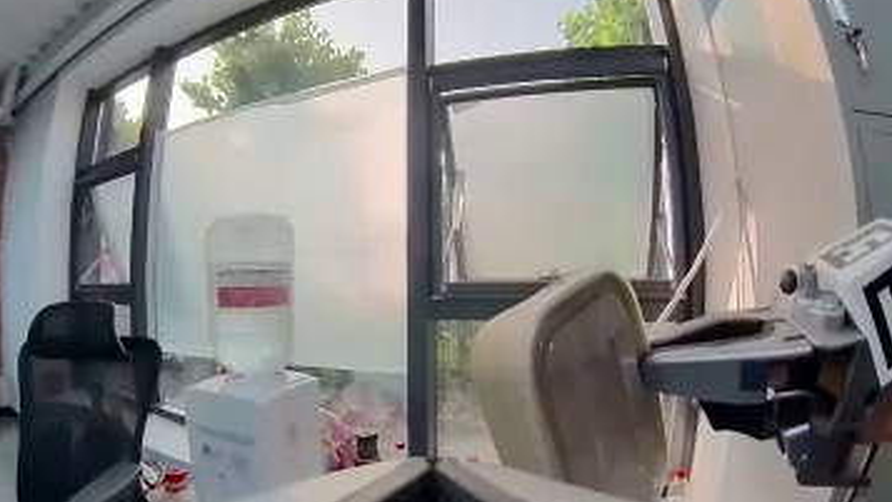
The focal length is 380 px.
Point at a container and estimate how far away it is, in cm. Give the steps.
Location: (246, 253)
Edges: (208, 295), (291, 295)
Size in pixels = 291 − 208 = 83 px
True size ≈ 23.5 cm
Distance = focal length × true size / size in pixels = 380 × 23.5 / 83 = 107.6 cm
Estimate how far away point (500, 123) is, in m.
1.393
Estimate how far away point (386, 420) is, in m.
1.604
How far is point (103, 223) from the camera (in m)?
2.217
